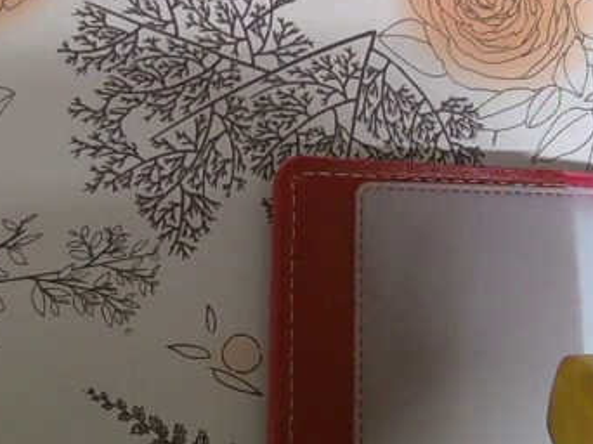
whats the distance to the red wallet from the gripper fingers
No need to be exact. 9 centimetres.
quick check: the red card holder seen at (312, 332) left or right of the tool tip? Right.
